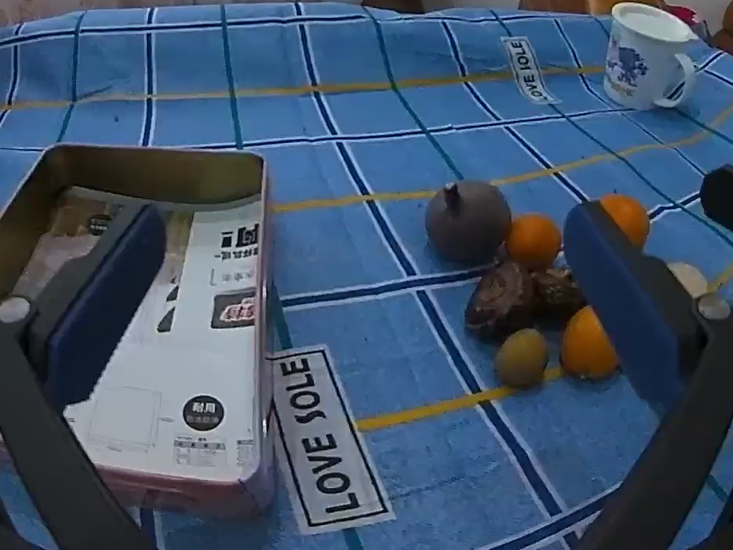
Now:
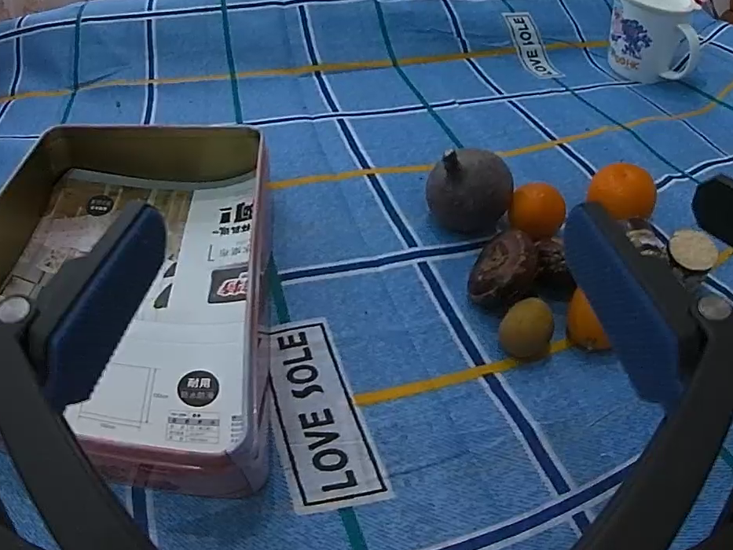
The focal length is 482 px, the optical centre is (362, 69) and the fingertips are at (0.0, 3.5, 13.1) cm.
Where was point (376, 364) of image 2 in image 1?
[377, 391]
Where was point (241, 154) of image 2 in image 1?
[243, 177]
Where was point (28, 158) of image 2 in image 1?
[30, 176]
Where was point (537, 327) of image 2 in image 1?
[533, 357]
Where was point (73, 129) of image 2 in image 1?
[75, 147]
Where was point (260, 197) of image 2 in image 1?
[264, 223]
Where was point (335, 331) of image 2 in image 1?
[336, 358]
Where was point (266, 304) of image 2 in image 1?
[269, 329]
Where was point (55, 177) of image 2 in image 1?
[55, 193]
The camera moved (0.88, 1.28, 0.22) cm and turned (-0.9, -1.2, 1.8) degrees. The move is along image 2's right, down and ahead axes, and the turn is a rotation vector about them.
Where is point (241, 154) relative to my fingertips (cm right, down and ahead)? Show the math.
Match in image 1: (243, 177)
Lens distortion: too large to triangulate
Depth ~ 28.4 cm
Right of the camera ~ -7.4 cm
Down from the camera ~ 5.2 cm
Offset = (right, down, depth) - fingertips = (-7.4, 5.2, 28.4) - (0.0, 3.5, 13.1) = (-7.4, 1.7, 15.3) cm
If I closed now, would that point be between the fingertips? no
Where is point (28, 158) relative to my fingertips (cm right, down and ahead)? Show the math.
Match in image 1: (30, 176)
Lens distortion: significant, but it mostly cancels in the depth
Without the rotation = (30, 176) rotated by (0.9, 1.2, -1.8) degrees = (49, 177)
Shift in x = 49 - 28 = 21 px
Pixels from centre = 49 - 362 = -313 px
Depth = (focal length * move right - pixels from centre * move ahead) / shift = (482 * 0.88 - (-313) * 0.22) / 21 = (424.16 - (-68.86)) / 21 = 493.02 / 21 = 23.5 cm
Right of the camera ~ -20.1 cm
Down from the camera ~ 5.3 cm
Offset = (right, down, depth) - fingertips = (-20.1, 5.3, 23.5) - (0.0, 3.5, 13.1) = (-20.1, 1.8, 10.4) cm
If I closed now, would that point be between the fingertips? no
